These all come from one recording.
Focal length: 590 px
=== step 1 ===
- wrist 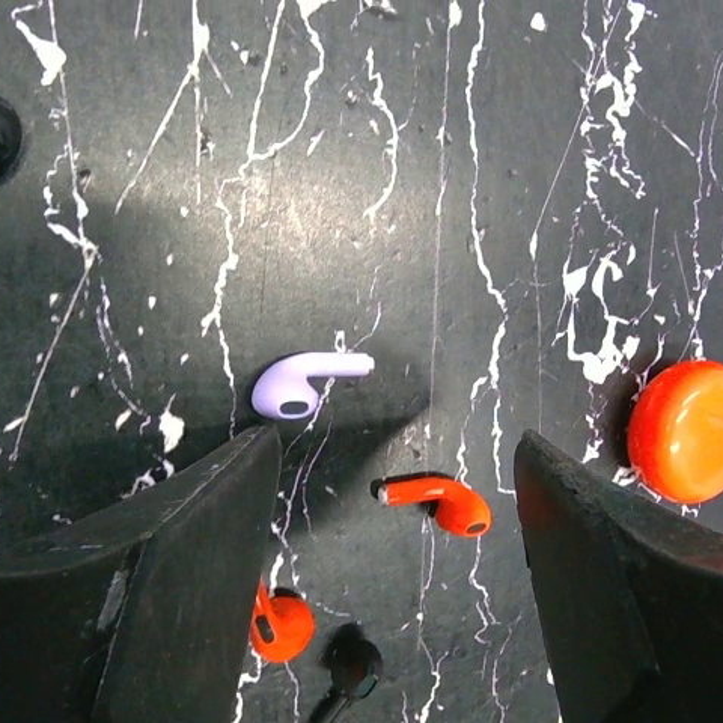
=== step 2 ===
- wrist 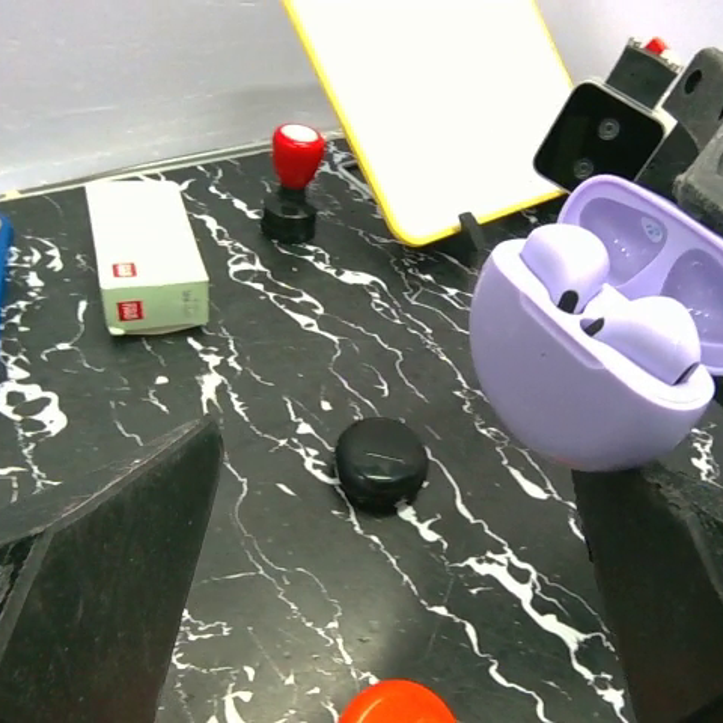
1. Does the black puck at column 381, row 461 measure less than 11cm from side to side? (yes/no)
Yes
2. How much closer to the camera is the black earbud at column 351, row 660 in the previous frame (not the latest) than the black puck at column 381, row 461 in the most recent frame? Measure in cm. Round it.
13cm
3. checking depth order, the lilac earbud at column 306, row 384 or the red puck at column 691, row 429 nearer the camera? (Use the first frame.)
The lilac earbud
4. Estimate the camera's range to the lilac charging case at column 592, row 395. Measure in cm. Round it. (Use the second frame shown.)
Approximately 10cm
